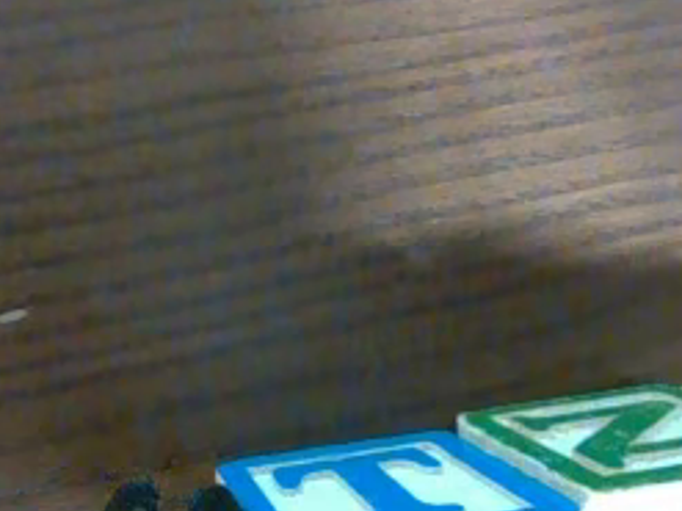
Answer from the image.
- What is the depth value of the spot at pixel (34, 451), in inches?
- 3.8 inches
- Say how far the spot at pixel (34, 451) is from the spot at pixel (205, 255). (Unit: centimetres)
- 2.9 centimetres
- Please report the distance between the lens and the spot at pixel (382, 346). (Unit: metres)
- 0.112 metres
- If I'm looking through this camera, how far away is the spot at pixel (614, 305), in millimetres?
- 123 millimetres
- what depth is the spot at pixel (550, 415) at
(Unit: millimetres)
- 112 millimetres
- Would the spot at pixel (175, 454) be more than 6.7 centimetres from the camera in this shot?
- Yep
